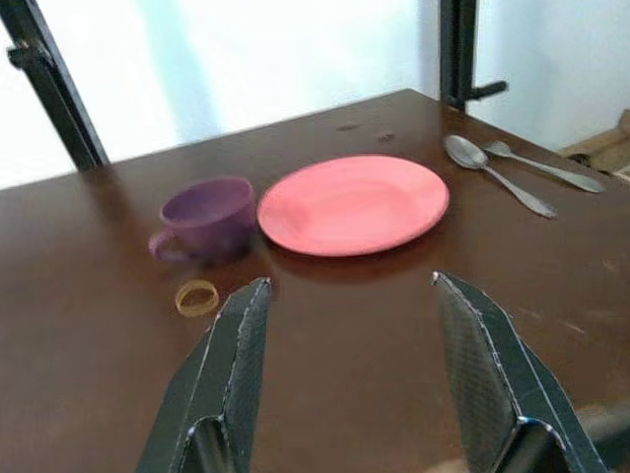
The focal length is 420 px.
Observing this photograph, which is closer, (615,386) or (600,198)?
(615,386)

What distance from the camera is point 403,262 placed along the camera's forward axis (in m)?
0.360

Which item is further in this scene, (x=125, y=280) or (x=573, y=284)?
(x=125, y=280)

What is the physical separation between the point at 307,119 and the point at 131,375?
21.70 inches

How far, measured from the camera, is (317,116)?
75.1 cm

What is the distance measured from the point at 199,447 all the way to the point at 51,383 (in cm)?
32.5

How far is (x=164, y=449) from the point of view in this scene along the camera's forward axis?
63 mm

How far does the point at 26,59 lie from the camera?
694 mm

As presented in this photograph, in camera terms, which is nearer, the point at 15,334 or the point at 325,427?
the point at 325,427

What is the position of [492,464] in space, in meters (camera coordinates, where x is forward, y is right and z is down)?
(0.072, 0.031, 0.040)

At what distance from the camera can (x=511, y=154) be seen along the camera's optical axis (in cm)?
48.7

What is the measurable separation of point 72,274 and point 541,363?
0.476 m

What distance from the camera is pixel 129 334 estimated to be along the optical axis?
348 mm

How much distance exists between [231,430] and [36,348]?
14.65 inches

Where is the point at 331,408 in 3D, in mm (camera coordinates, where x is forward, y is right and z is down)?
(255, 10, 106)

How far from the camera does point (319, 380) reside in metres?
0.274

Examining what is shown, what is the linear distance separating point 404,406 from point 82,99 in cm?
92.2

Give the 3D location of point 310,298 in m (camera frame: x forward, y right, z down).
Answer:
(0.343, -0.003, 0.052)

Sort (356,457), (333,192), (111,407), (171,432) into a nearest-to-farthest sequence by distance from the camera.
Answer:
1. (171,432)
2. (356,457)
3. (111,407)
4. (333,192)

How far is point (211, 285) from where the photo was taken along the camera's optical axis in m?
0.377

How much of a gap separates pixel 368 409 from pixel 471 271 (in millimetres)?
148

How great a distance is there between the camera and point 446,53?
3.053ft

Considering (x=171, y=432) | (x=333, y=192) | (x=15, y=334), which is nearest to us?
(x=171, y=432)
